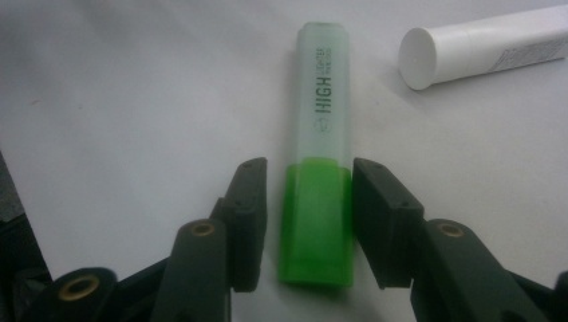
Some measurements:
Tell me how far into the scene the surface at column 411, row 242 sits, measured from the camera. Reply in plain English.
Measured from the camera, the surface at column 411, row 242 is 2.7 inches away.
In terms of distance to the camera, which is greater: the surface at column 504, row 259 or the surface at column 402, row 203? Reply in plain English.
Between the surface at column 504, row 259 and the surface at column 402, row 203, the greater distance from the camera belongs to the surface at column 504, row 259.
How far off is the green highlighter at column 320, row 181 from whoever took this picture? Reply in plain English.
Judging by eye, the green highlighter at column 320, row 181 is 3.5 inches from the camera.
What is the distance between the camera and the surface at column 395, row 201? Reply in plain English.
The photo places the surface at column 395, row 201 at a depth of 2.7 inches.
From where the camera is, is the surface at column 295, row 16 the more distant one compared to the surface at column 513, row 228? (yes/no)
Yes.
